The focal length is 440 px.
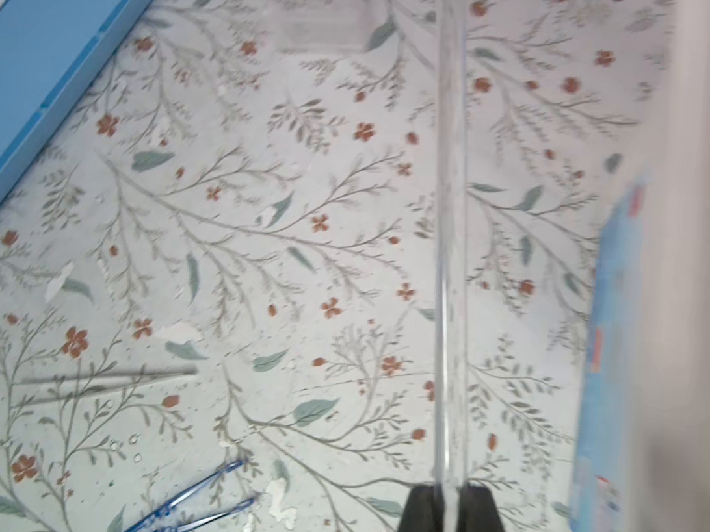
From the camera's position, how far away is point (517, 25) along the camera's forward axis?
0.36m

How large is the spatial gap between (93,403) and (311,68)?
0.926ft

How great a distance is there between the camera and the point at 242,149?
1.228 ft

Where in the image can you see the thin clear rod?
(451, 188)

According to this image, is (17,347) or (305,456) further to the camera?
(17,347)

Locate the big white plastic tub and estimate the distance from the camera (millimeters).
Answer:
[684, 154], 132 millimeters

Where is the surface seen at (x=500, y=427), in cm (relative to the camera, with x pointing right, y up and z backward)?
(9.8, -10.2, -27.7)

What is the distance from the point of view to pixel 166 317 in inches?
13.69

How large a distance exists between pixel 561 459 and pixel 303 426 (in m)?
0.17

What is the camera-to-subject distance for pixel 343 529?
284mm

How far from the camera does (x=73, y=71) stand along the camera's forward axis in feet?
1.37

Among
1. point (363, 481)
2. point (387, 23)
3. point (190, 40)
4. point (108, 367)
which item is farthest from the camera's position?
point (190, 40)

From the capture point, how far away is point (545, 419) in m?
0.27

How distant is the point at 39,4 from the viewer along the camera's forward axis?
1.457 feet

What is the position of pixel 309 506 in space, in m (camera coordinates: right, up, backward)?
(-0.026, -0.144, -0.292)

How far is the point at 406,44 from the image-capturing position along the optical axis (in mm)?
373

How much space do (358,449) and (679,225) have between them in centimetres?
23.4

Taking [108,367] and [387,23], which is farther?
[387,23]

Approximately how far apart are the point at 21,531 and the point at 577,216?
0.42 meters
